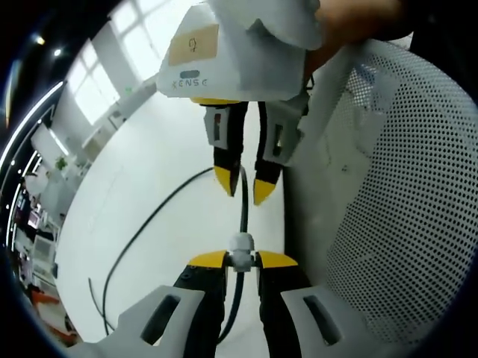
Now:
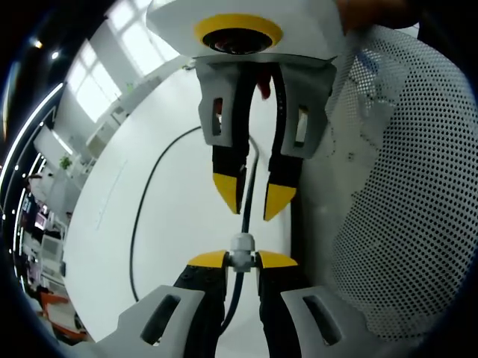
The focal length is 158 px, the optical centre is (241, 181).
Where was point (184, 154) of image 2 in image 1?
[180, 162]
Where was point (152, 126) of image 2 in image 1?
[149, 133]
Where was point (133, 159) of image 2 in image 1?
[129, 165]
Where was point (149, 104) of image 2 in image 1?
[147, 111]
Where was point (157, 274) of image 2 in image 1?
[151, 280]
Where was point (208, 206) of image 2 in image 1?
[204, 215]
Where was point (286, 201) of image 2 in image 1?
moved
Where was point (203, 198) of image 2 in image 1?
[199, 207]
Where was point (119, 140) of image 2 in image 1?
[116, 145]
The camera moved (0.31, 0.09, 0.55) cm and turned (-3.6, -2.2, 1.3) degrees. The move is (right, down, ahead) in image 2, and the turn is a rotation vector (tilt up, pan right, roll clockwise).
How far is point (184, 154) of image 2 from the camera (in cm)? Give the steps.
Match in image 1: (180, 162)
Lens distortion: small
Without the rotation = (180, 162) rotated by (3.6, 2.2, -1.3) degrees = (186, 153)
Parallax in x = 186 - 184 = 2 px, too small to triangulate
Depth by eye ≈ 36.7 cm
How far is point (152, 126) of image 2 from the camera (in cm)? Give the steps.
Match in image 1: (149, 133)
Lens distortion: too large to triangulate
Depth by eye ≈ 56.9 cm
